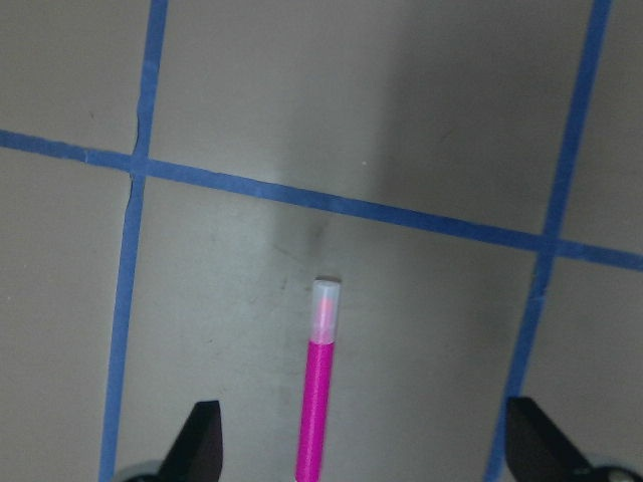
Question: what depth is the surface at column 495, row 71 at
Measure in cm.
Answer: Somewhere near 25.4 cm.

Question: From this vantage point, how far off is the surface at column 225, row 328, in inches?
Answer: The camera is 11.2 in from the surface at column 225, row 328.

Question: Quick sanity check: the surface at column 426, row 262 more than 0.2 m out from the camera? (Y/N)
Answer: Y

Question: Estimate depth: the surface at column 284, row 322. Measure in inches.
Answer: Around 11.1 in.

